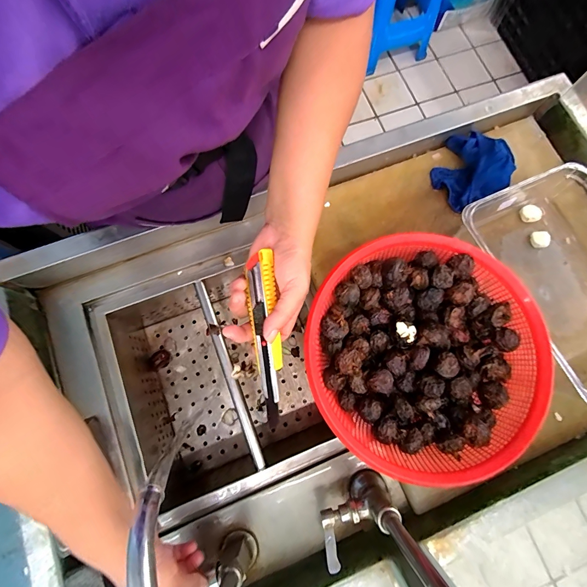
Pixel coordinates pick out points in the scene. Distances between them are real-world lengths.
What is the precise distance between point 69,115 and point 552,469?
613mm

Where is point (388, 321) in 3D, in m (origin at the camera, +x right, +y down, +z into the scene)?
(0.126, 0.038, 0.431)

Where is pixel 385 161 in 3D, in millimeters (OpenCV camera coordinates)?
(155, -222, 544)

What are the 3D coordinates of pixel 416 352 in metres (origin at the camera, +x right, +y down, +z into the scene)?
(0.153, 0.073, 0.403)

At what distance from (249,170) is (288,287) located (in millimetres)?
155

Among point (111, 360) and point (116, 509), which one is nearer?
point (116, 509)

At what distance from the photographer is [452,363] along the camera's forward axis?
40.4 cm

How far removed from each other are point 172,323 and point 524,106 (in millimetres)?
758

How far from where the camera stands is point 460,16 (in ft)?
4.917

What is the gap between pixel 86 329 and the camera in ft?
1.640

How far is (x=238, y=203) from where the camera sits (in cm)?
42.2

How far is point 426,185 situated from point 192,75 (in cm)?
45.8

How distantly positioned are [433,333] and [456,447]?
0.133m

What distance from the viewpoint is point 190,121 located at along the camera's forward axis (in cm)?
21.7

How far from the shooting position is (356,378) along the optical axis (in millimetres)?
400

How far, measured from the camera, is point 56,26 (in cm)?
15.4

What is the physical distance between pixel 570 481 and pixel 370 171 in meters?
0.498

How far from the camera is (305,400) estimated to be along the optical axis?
0.628 meters

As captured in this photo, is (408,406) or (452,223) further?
(452,223)

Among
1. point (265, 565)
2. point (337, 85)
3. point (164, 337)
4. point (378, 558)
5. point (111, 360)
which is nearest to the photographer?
point (337, 85)

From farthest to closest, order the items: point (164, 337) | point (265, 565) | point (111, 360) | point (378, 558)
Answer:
point (164, 337) > point (111, 360) > point (265, 565) > point (378, 558)

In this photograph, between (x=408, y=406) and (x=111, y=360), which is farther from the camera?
(x=111, y=360)

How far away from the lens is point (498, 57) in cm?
150.4
